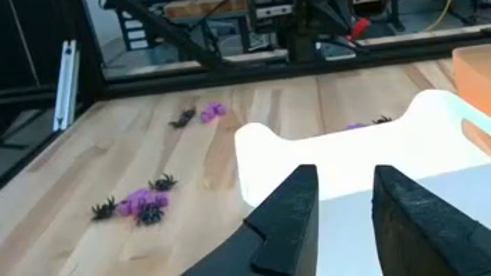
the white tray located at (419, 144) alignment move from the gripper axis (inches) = right: 4 / down: 5
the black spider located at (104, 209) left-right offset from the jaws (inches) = left: 8
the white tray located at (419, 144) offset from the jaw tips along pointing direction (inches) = 12
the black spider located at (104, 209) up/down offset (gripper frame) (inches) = down: 7
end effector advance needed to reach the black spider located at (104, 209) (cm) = 28
